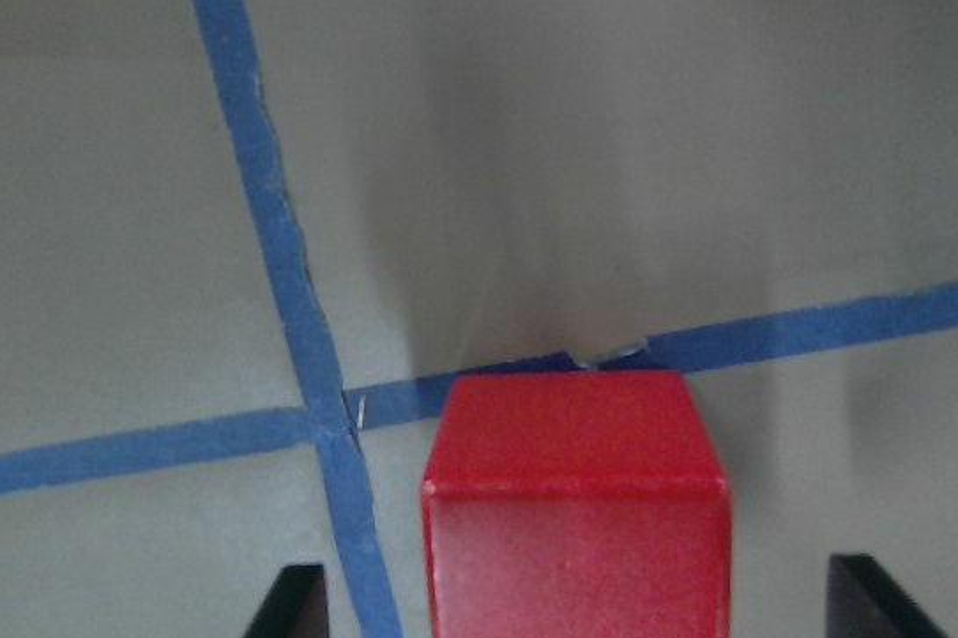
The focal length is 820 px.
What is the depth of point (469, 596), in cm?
13.4
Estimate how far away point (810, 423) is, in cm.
17.6
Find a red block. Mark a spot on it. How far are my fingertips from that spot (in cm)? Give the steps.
Where the fingertips would meet: pixel (571, 577), depth ≈ 16.0 cm
Red block: pixel (575, 497), depth ≈ 13.0 cm
Ahead = object depth - fingertip depth = 13.0 - 16.0 = -3.0 cm
Right of the fingertips ≈ -0.2 cm
Down from the fingertips ≈ -2.3 cm
Total distance = √(ahead² + right² + down²) = √((-3.0)² + (-0.2)² + (-2.3)²) = 3.8 cm
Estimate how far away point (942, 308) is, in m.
0.17
